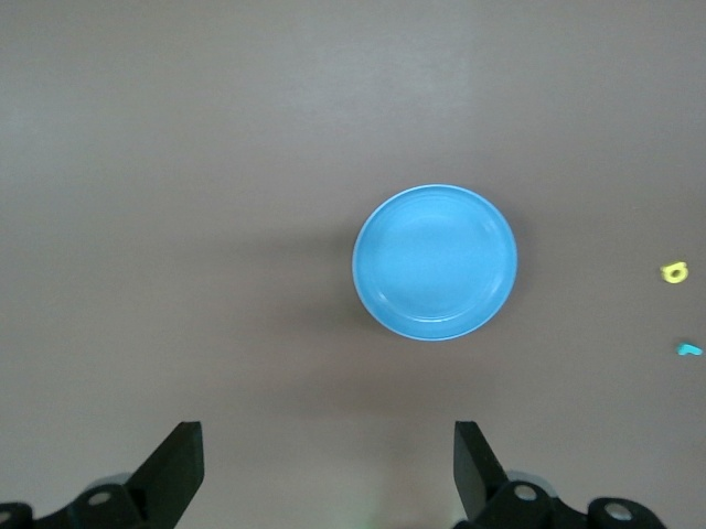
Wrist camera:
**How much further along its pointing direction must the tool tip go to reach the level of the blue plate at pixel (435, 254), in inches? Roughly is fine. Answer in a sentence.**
Depth-wise, along the approach, the blue plate at pixel (435, 254) lies in front of the fingers by 15 inches.

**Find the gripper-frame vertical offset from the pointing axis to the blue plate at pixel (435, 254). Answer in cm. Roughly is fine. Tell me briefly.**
You'd move 5 centimeters up.

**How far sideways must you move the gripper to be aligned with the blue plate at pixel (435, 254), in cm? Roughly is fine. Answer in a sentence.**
The left/right gap between the gripper fingers and the blue plate at pixel (435, 254) measures 11 centimeters right.

